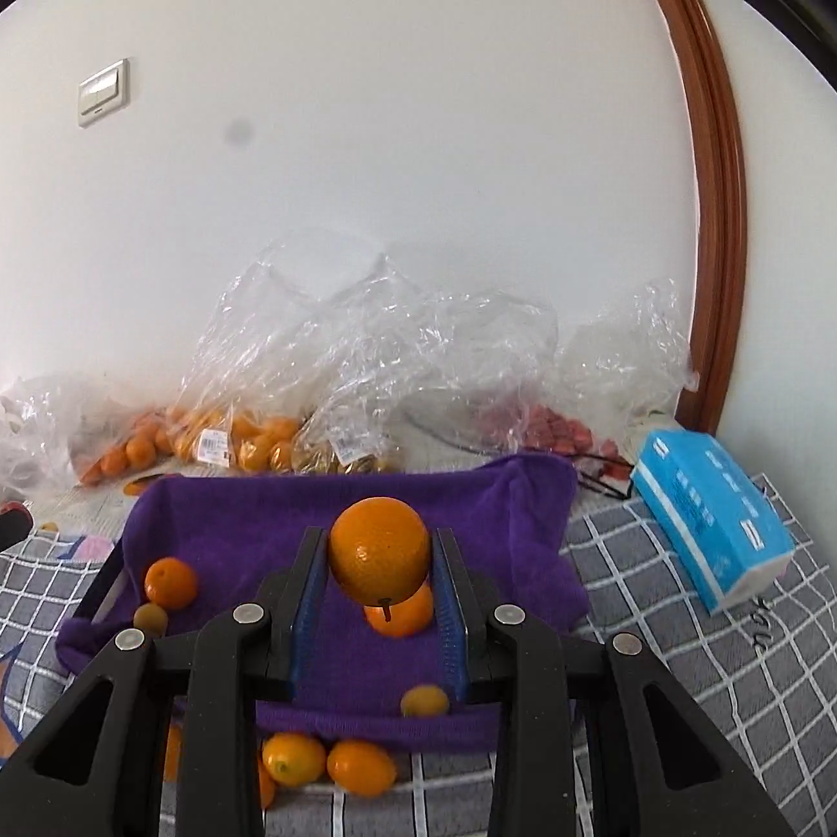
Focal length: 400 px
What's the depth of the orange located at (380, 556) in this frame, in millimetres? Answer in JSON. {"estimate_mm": 104}
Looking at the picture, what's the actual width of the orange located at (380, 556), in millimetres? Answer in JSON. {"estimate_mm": 28}
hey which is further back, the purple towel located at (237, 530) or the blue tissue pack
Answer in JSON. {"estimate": "purple towel"}
